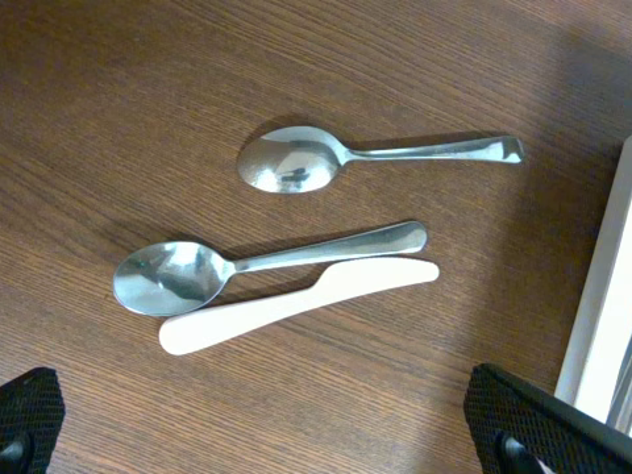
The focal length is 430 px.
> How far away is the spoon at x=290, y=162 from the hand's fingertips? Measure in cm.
18.9
